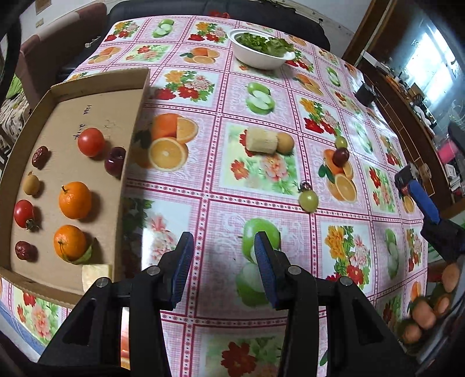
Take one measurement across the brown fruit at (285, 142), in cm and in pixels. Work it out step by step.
Actual span ≈ 2.8 cm
Endpoints: (285, 132), (285, 155)
Apparent span = 155 - 132 = 23 px
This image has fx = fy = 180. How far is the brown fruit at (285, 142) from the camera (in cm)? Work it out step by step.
Depth = focal length * actual span / apparent span = 180 * 2.8 / 23 = 21.9 cm
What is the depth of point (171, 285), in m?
0.07
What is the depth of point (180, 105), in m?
0.23
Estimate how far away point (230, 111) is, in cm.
23.6
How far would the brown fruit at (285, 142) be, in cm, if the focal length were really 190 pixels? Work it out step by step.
Depth = focal length * actual span / apparent span = 190 * 2.8 / 23 = 23.1 cm
